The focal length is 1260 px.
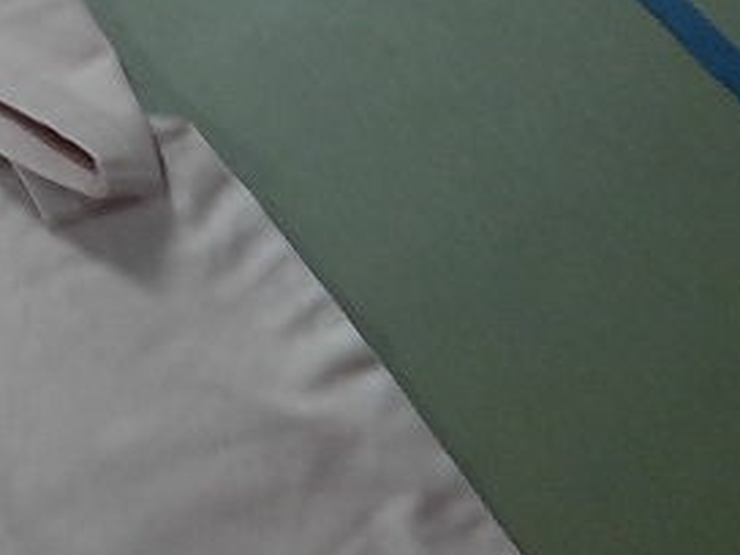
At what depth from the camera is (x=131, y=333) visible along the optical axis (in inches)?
14.53

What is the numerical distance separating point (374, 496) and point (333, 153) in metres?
0.101

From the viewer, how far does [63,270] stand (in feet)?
1.239

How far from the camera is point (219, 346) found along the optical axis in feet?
1.194

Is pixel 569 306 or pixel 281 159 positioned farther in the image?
pixel 281 159

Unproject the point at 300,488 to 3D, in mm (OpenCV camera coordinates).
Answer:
(-19, 58, 350)

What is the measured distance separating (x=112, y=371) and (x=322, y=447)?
0.220 ft

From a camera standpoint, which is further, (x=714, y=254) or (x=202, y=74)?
(x=202, y=74)

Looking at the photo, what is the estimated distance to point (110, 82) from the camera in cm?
39.1

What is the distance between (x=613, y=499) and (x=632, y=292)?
55mm

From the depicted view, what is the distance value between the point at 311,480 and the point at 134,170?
0.362 feet

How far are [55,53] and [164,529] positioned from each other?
0.157 metres

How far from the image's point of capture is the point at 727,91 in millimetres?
361

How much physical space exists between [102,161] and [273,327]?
0.078 meters

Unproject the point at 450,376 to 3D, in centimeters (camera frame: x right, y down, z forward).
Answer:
(2.1, 2.7, 35.2)

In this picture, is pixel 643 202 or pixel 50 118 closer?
pixel 643 202

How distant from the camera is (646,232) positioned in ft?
1.163

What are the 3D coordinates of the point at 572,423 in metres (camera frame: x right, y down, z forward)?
(0.053, 0.038, 0.344)

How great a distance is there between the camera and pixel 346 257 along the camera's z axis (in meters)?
0.366

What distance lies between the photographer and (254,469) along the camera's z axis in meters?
0.353

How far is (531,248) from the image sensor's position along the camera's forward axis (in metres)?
0.358
